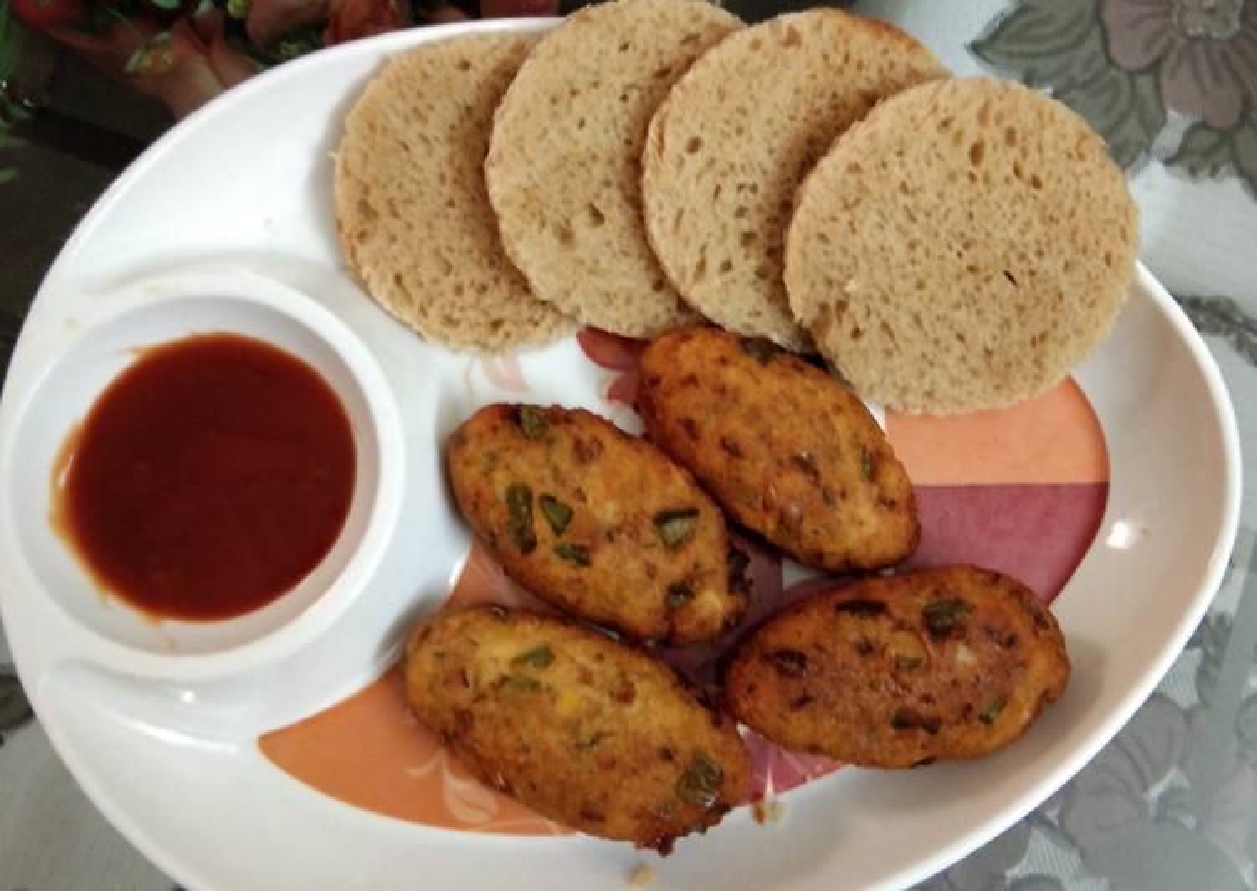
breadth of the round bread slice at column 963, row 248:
7.5 centimetres
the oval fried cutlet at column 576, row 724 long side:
7.5 centimetres
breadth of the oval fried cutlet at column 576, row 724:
3.8 centimetres
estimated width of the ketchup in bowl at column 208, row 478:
6.3 centimetres
